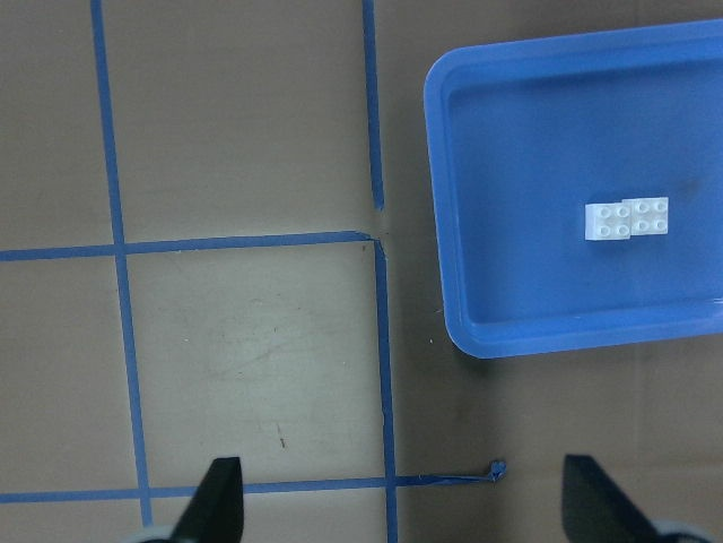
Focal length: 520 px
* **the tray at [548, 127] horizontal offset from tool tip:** right: 150 mm
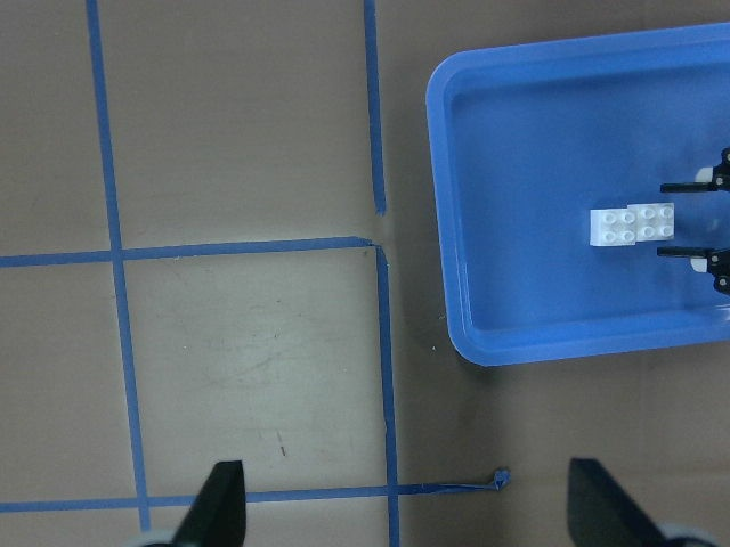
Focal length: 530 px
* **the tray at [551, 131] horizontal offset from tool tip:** right: 147 mm
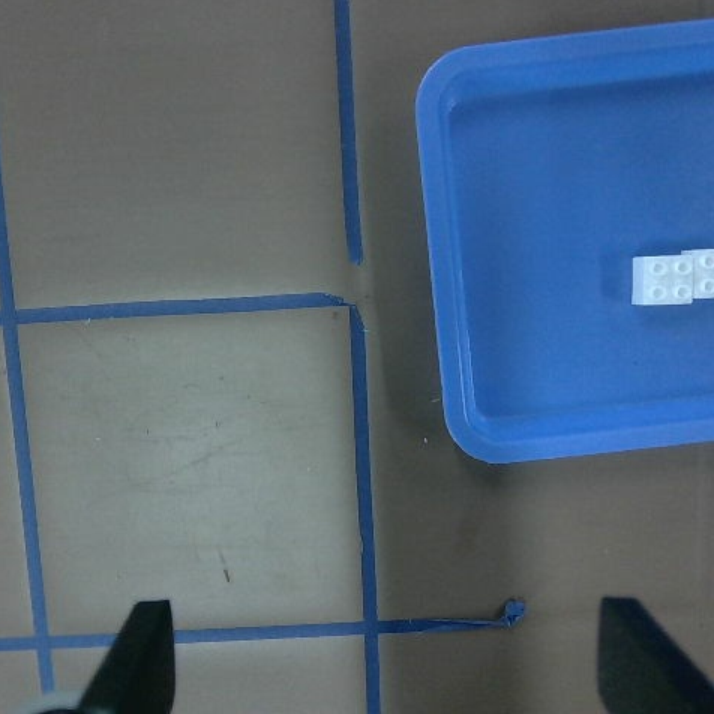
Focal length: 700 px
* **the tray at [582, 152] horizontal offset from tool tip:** right: 150 mm
